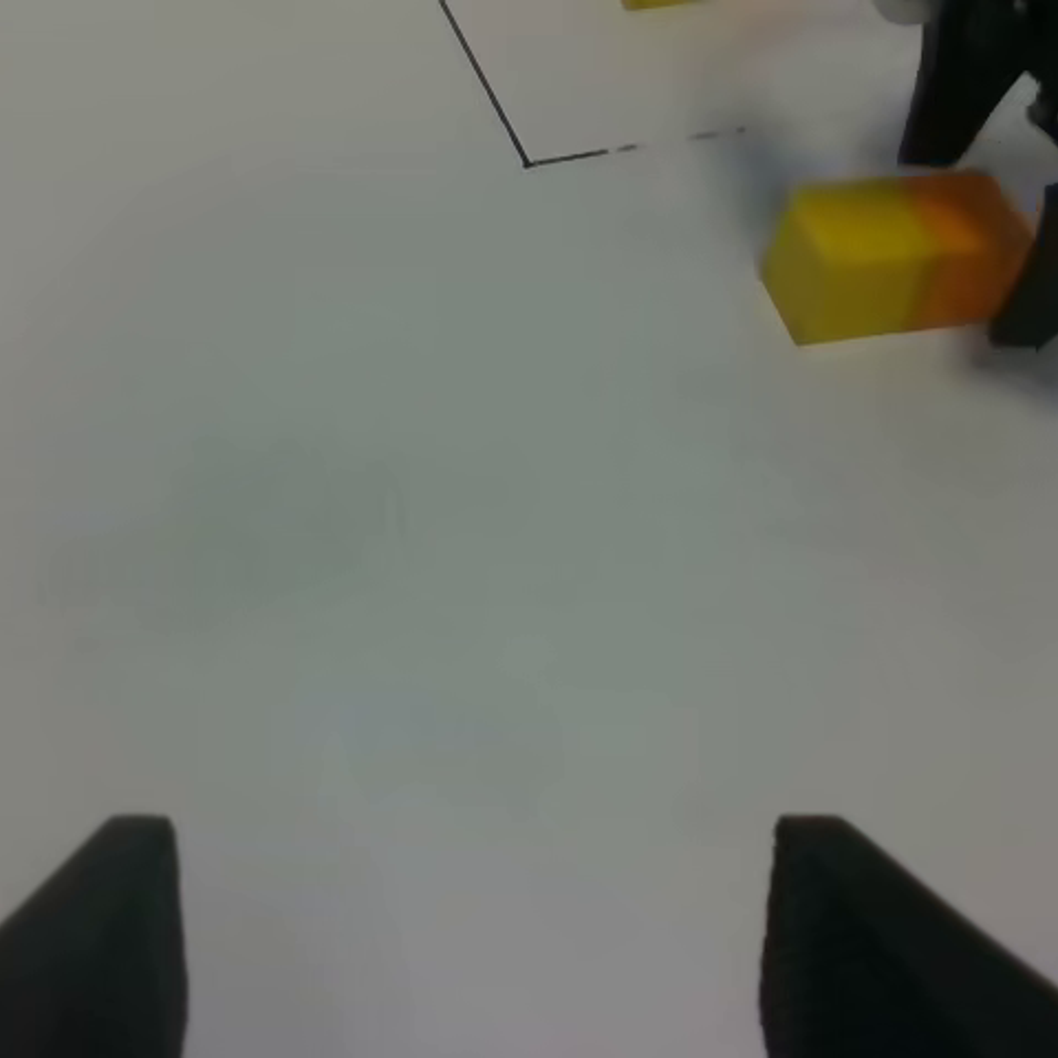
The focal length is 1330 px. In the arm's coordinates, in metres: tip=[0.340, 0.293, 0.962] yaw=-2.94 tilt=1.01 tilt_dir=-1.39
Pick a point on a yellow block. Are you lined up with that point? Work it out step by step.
Yellow block: at (918, 252)
Going straight down, the gripper lands: below the picture
Error right in the picture ≈ 0.165 m
Error up in the picture ≈ 0.290 m
Picture right, in the arm's axes = (cos(yaw), sin(yaw)) = (cos(-2.94), sin(-2.94)) = (-0.980, -0.200)
Picture up, in the arm's axes = (-sin(yaw), cos(yaw)) = (0.200, -0.980)
Move = error right × picture right + error up × picture up = 0.165 × (-0.980, -0.200) + 0.290 × (0.200, -0.980) = (-0.104, -0.317) m
New position = tip + move = (0.340, 0.293) + (-0.104, -0.317) = (0.236, -0.024) m
Distance to move = √((-0.104)² + (-0.317)²) = 0.334 m
Lined up (within 0.02 m)? 0.334 ≥ 0.02, so no
